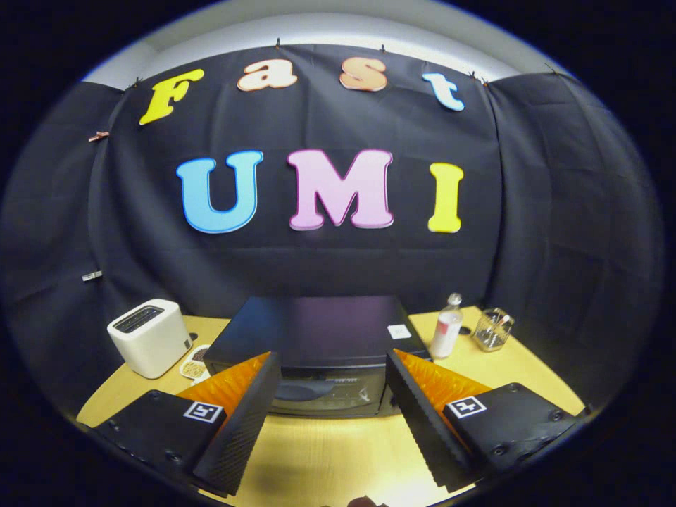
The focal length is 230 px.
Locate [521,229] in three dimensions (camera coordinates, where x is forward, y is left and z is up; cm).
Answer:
(80.5, -84.2, 13.9)

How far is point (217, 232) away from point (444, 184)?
0.841 m

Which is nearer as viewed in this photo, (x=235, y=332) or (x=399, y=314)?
(x=235, y=332)

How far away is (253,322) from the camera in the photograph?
14.52 inches

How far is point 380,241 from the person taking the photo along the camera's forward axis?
789 millimetres

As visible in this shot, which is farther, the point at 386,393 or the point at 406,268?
the point at 406,268

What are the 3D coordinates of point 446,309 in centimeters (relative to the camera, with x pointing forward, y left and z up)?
(47.3, -25.0, -14.4)

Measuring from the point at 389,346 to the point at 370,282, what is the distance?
526 millimetres

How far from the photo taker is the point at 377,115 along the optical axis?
26.99 inches

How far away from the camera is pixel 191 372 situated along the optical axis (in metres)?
0.387

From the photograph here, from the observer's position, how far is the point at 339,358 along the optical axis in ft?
0.903

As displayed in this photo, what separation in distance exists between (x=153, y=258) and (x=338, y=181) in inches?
29.24

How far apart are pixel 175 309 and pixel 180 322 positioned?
0.047 meters

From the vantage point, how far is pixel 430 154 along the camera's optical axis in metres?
0.747

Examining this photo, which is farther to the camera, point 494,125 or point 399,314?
point 494,125

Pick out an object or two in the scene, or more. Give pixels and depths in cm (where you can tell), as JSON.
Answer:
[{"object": "red label", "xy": [443, 328], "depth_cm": 46.4}, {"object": "wooden table", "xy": [322, 450]}, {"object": "white pop-up toaster", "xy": [148, 336], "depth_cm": 34.8}, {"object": "black toaster oven", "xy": [315, 331], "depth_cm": 34.5}, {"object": "glass holder", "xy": [493, 329]}]

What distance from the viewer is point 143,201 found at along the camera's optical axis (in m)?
0.602

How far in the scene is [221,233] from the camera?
0.692 meters
